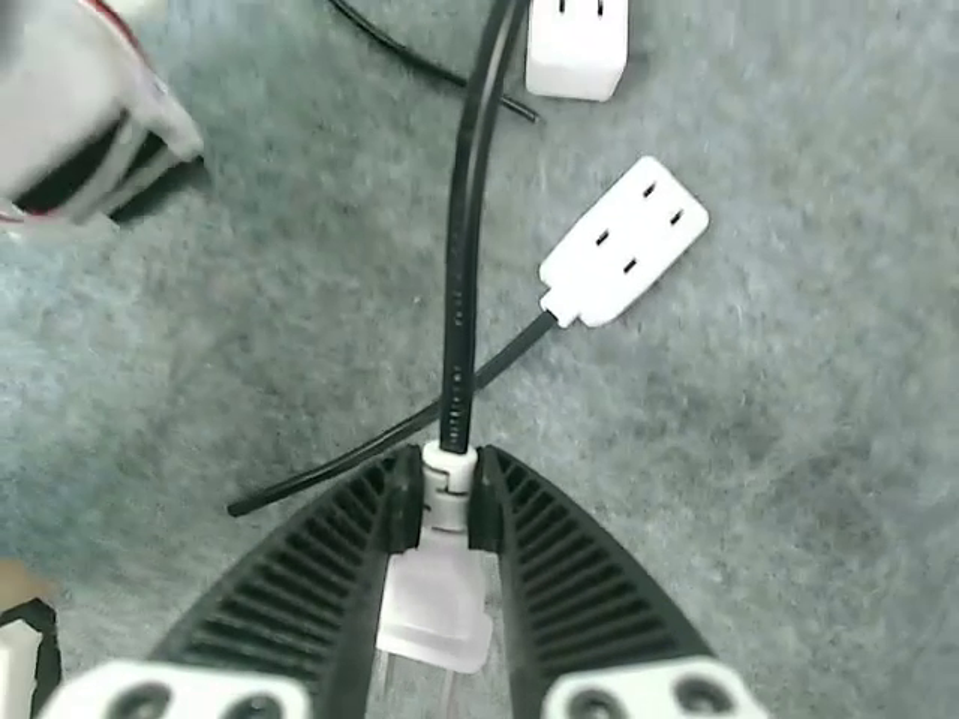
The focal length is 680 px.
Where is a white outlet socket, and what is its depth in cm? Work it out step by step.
Position in the image: (627, 240)
Opposite edges: (553, 313), (681, 186)
Size in the image = √((681 - 553)² + (313 - 186)²) = 180 px
Real size ≈ 5.9 cm
Depth = focal length × real size / size in the image = 680 × 5.9 / 180 = 22.3 cm
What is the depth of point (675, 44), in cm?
24.6
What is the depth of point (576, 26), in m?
0.215
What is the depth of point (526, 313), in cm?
24.7
